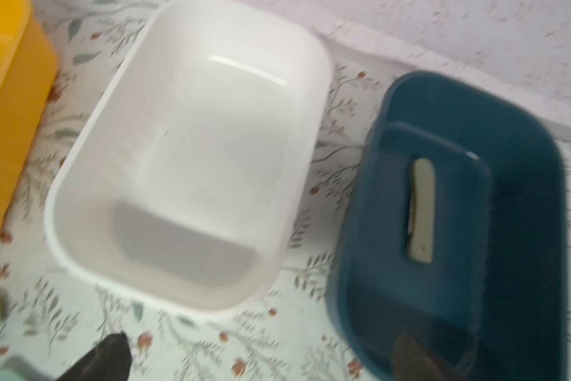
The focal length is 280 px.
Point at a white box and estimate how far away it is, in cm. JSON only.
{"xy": [212, 144], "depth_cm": 28.0}
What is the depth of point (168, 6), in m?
0.25
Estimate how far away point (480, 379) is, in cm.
22.8
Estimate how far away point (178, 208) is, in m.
0.26
